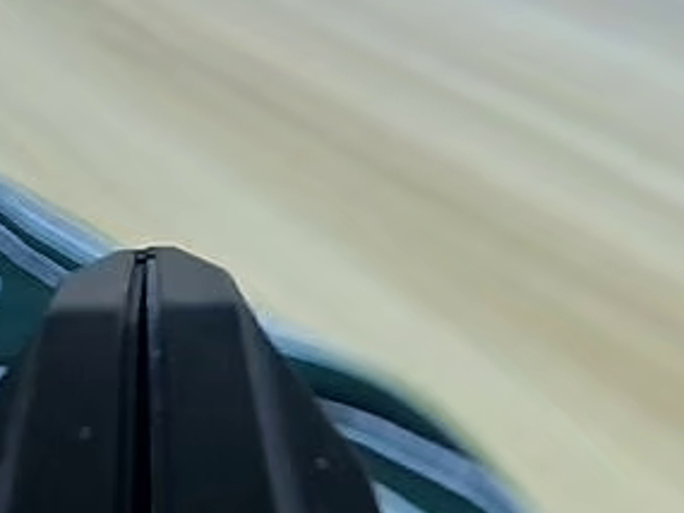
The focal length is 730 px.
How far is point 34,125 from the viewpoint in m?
0.235

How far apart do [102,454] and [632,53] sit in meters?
0.371

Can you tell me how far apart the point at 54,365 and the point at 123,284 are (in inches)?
0.58

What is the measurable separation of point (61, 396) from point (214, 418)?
0.014m

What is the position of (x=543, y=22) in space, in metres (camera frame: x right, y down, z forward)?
(0.098, -0.117, 0.386)

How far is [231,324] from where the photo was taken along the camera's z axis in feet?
0.253

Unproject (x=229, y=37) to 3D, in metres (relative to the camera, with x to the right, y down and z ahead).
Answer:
(-0.047, -0.095, 0.306)

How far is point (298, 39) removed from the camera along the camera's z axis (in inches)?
12.50

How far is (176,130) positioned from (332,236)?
69mm

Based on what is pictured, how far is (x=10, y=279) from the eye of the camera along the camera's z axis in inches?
6.82

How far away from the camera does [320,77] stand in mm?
299

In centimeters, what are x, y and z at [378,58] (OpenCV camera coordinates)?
(1.6, -8.6, 32.0)

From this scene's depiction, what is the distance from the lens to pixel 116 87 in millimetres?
263

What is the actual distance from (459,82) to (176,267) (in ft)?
0.840

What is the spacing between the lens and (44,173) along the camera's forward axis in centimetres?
21.8

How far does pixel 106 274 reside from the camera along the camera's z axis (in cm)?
8.2

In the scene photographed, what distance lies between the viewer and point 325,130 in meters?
0.274
